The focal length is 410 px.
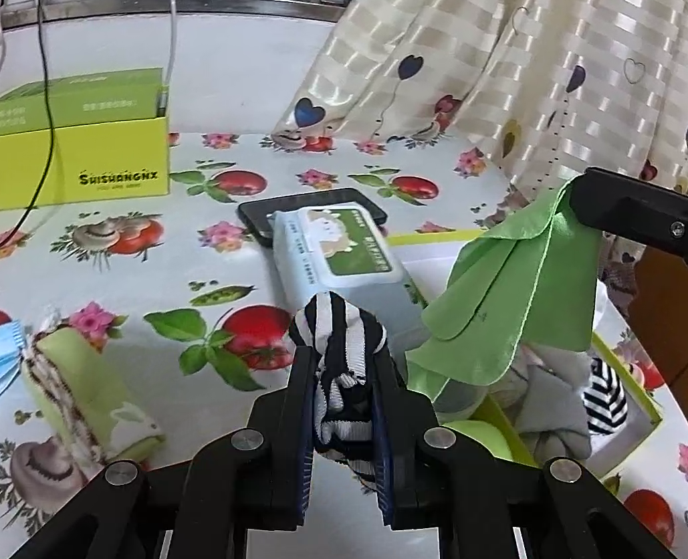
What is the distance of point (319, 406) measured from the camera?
10.5 centimetres

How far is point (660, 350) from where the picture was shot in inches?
33.78

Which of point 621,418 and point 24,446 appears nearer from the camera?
point 24,446

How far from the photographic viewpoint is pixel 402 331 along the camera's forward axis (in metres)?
0.270

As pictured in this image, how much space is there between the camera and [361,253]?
1.011 ft

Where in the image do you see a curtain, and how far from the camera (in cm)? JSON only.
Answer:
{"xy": [574, 7], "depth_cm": 48.5}

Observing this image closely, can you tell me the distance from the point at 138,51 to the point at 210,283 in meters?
0.393

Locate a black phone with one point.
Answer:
[267, 207]

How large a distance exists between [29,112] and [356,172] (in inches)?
17.19

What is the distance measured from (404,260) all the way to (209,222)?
20.8 cm

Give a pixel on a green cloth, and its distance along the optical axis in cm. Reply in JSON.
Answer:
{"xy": [507, 301], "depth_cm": 13.7}

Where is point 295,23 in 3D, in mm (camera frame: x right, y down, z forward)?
(-69, -369, 509)

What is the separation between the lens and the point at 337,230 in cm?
32.3

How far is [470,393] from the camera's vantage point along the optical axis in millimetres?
234

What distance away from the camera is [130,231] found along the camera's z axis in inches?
14.91

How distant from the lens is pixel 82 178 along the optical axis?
0.383 meters

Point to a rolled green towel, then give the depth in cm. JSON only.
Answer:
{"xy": [91, 395], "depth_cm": 20.6}

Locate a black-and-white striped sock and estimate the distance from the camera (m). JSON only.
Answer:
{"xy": [340, 342], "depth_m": 0.122}

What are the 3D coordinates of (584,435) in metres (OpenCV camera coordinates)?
(0.166, 0.110, 0.235)

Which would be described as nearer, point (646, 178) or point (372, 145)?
point (372, 145)

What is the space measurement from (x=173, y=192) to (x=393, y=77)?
354mm

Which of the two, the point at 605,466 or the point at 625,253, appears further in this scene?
the point at 625,253

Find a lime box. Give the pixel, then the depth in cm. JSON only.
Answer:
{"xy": [65, 168], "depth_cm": 36.6}
